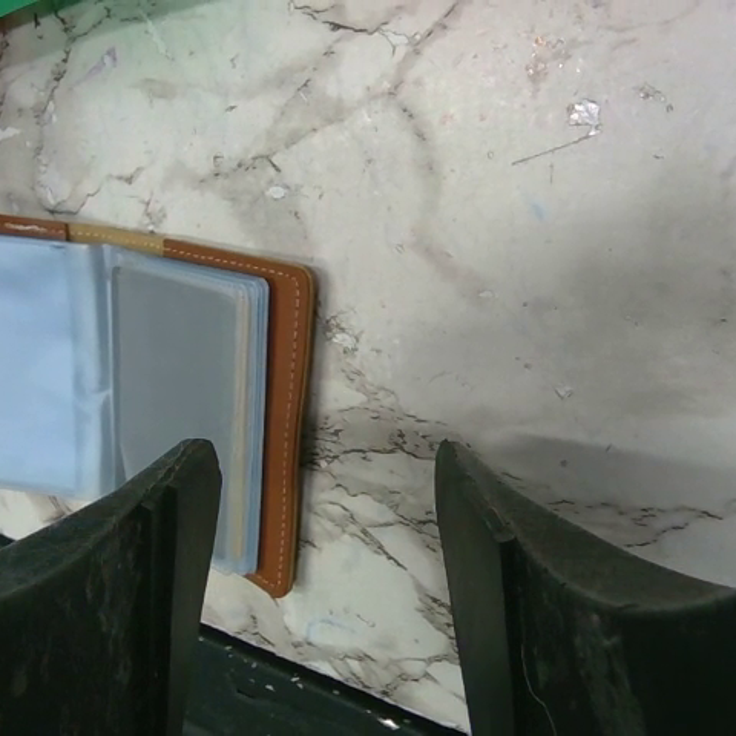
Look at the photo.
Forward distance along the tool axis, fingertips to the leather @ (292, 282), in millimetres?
The leather @ (292, 282) lies ahead of the gripper tips, along the gripper axis, by 51 millimetres.

